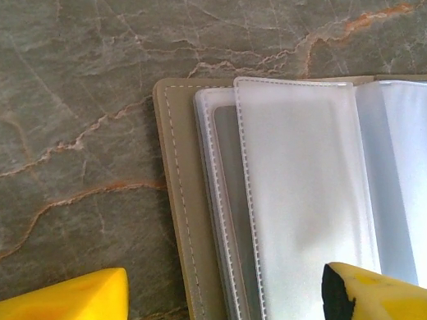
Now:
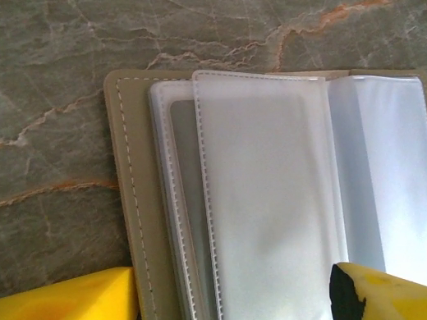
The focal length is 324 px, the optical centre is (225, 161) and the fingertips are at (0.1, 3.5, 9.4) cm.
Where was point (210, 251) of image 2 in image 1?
[253, 248]
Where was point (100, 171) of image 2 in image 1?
[147, 173]
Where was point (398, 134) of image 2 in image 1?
[424, 136]
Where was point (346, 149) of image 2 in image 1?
[375, 151]
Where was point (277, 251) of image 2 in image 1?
[313, 248]
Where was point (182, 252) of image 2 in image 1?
[226, 248]
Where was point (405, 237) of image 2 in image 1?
out of view
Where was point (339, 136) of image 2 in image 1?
[368, 139]
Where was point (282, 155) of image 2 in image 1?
[315, 157]
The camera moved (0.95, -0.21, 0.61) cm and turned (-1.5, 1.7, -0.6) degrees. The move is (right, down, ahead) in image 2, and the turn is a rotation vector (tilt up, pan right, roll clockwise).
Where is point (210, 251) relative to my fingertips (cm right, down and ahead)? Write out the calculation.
Match in image 1: (253, 248)
Lens distortion: small
With the camera's turn undone = (253, 248) rotated by (1.5, -1.7, 0.6) degrees = (242, 239)
Parallax in x = 242 - 210 = 32 px
Pixels from centre = 242 - 225 = 17 px
Depth = (focal length * move right - pixels from centre * move ahead) / parallax = (324 * 0.95 - 17 * 0.61) / 32 = (307.8 - 10.37) / 32 = 297.43 / 32 = 9.3 cm
Right of the camera = (x - centre x) * depth / focal length = (210 - 225) * 9.3 / 324 = -0.4 cm
Down from the camera = (y - centre y) * depth / focal length = (251 - 161) * 9.3 / 324 = 2.6 cm
Offset = (right, down, depth) - fingertips = (-0.4, 2.6, 9.3) - (0.1, 3.5, 9.4) = (-0.5, -0.9, -0.1) cm
Between the fingers? yes
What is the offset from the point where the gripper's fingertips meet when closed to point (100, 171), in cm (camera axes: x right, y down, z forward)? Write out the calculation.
Match in image 1: (147, 173)
Lens distortion: small
With the camera's turn undone = (147, 173) rotated by (1.5, -1.7, 0.6) degrees = (137, 164)
Parallax in x = 137 - 100 = 37 px
Pixels from centre = 137 - 225 = -88 px
Depth = (focal length * move right - pixels from centre * move ahead) / parallax = (324 * 0.95 - (-88) * 0.61) / 37 = (307.8 - (-53.68)) / 37 = 361.48 / 37 = 9.8 cm
Right of the camera = (x - centre x) * depth / focal length = (100 - 225) * 9.8 / 324 = -3.8 cm
Down from the camera = (y - centre y) * depth / focal length = (171 - 161) * 9.8 / 324 = 0.3 cm
Offset = (right, down, depth) - fingertips = (-3.8, 0.3, 9.8) - (0.1, 3.5, 9.4) = (-3.9, -3.2, 0.4) cm
Between the fingers? no
